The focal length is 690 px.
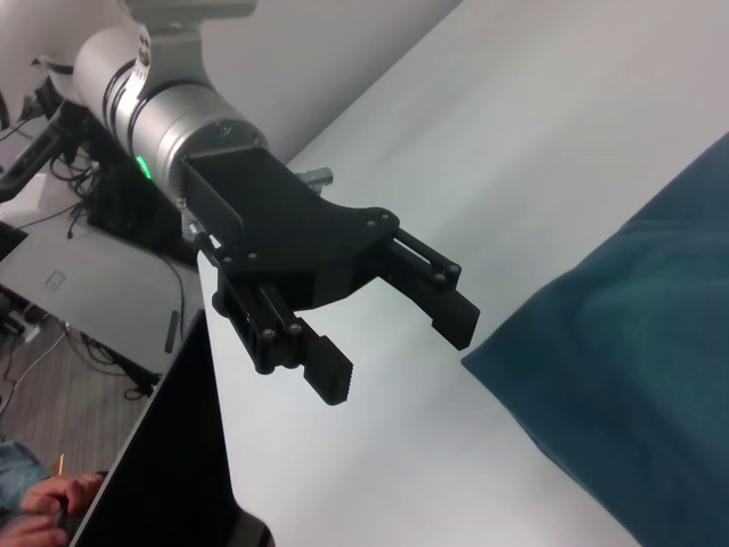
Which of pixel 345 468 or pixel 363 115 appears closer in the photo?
pixel 345 468

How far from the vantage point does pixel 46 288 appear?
1729mm

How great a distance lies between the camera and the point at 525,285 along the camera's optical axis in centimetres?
39.7

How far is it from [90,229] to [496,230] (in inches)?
61.14

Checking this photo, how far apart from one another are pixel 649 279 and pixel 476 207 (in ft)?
0.525

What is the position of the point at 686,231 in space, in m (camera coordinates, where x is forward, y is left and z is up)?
(0.344, -0.156, 0.022)

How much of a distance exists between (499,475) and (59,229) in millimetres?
1659

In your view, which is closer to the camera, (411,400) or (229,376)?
(411,400)

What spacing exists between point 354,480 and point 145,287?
1.553 m

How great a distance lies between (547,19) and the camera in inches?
22.90

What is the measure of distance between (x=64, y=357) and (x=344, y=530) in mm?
2947

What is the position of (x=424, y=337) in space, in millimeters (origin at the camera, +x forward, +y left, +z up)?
(426, -33, -38)

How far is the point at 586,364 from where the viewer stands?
330 millimetres

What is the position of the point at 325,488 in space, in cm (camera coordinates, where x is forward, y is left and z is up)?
(39.9, 2.7, -12.3)

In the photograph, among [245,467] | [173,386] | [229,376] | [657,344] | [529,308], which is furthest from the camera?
[173,386]

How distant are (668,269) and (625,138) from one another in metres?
0.119

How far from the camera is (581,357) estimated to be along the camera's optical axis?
33.5 cm

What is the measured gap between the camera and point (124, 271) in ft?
5.920

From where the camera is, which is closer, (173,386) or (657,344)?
(657,344)

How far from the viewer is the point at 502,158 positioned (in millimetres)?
493

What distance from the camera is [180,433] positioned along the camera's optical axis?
657mm

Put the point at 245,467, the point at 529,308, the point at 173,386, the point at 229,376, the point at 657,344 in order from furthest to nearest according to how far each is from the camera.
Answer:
the point at 173,386 → the point at 229,376 → the point at 245,467 → the point at 529,308 → the point at 657,344

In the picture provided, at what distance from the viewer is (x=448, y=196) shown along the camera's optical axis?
0.508m
